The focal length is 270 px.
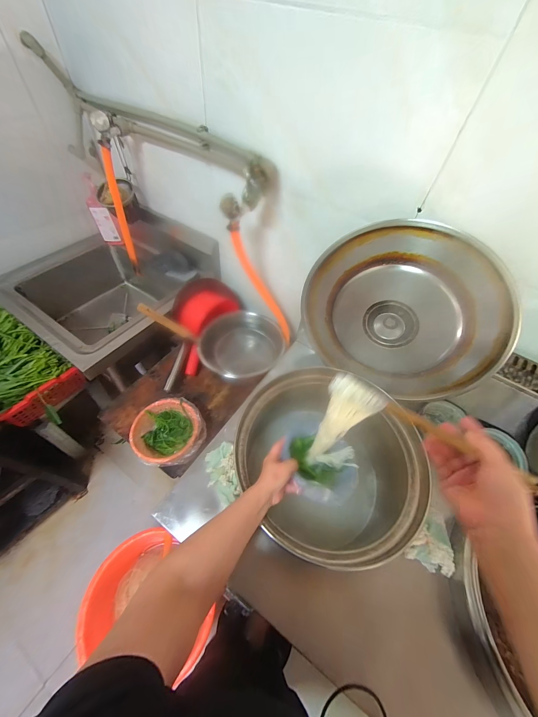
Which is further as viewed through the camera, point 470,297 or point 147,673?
point 470,297

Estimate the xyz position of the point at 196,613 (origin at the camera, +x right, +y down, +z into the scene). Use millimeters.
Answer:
(-93, 326, 347)

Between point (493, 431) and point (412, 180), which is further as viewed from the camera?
point (493, 431)

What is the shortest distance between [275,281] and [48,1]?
3.810 feet

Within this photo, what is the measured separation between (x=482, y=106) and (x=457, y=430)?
20.72 inches

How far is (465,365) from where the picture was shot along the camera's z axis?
591 mm

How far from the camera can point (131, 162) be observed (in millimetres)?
1028

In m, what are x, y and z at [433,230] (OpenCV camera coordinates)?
(0.312, -0.243, 0.515)

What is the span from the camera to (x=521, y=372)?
1.968ft

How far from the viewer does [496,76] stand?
41.8 cm

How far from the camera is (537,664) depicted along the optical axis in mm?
256

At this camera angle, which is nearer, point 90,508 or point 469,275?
point 469,275

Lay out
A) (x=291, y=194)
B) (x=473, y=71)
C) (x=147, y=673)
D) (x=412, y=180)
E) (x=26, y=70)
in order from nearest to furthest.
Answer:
(x=147, y=673)
(x=473, y=71)
(x=412, y=180)
(x=291, y=194)
(x=26, y=70)

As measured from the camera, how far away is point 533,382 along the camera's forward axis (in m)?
0.592

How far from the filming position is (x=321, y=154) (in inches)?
25.12

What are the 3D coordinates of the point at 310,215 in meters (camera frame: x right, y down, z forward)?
(0.112, -0.392, 0.741)

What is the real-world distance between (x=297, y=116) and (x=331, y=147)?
10.5 cm

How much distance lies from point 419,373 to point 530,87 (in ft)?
1.696

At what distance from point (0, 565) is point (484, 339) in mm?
2031

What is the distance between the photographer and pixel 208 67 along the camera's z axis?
0.672 m

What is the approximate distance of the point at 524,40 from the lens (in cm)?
38.7

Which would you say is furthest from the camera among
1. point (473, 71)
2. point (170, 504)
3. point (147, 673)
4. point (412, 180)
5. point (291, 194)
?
point (291, 194)

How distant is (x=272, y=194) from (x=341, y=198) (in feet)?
0.607
